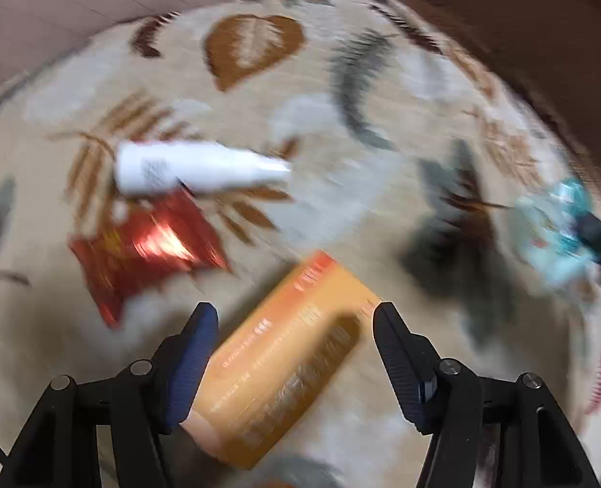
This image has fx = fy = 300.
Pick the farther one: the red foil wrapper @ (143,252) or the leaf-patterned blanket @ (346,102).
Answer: the leaf-patterned blanket
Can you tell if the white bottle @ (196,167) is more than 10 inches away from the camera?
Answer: no
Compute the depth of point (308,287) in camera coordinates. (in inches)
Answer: 4.8 inches
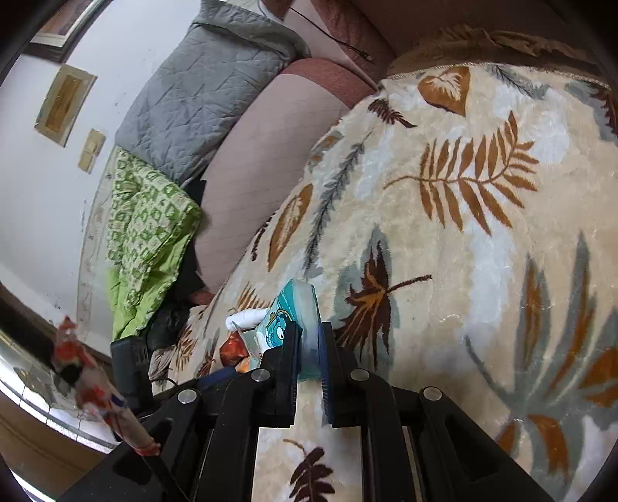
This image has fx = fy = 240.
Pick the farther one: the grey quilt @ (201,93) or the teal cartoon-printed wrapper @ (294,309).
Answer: the grey quilt
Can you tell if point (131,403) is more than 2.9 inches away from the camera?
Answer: yes
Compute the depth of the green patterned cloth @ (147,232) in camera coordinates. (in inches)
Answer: 20.9 inches
